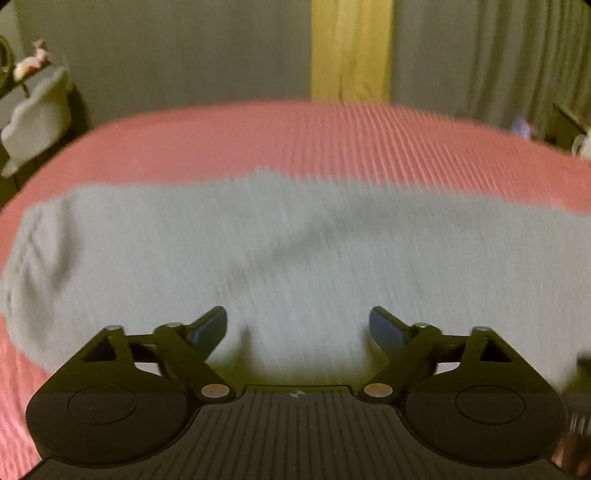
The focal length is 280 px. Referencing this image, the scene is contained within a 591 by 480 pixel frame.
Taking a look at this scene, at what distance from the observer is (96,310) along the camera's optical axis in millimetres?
187

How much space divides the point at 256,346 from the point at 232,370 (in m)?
0.02

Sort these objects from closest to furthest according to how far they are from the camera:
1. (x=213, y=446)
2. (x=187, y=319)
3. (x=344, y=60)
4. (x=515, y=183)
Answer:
(x=213, y=446) → (x=187, y=319) → (x=515, y=183) → (x=344, y=60)

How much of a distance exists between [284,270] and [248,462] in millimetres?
177

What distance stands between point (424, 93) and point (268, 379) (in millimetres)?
1197

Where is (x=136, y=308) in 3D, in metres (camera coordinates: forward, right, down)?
(0.196, -0.128, 0.047)

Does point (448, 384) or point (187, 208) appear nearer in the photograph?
point (448, 384)

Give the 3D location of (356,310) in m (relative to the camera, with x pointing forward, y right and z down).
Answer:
(0.197, 0.045, 0.044)

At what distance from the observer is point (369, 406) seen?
0.185 ft

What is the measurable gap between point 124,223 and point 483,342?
0.30 meters

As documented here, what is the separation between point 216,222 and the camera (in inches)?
9.40

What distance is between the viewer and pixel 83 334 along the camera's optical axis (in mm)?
169

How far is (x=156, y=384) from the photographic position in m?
0.06

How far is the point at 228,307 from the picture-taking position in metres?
0.20

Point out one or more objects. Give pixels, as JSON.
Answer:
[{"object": "yellow strip", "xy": [351, 48]}, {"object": "red ribbed bed cover", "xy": [296, 140]}]

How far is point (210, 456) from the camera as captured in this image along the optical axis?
41mm

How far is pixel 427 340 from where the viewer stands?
0.289 feet

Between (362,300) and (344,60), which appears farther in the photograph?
(344,60)
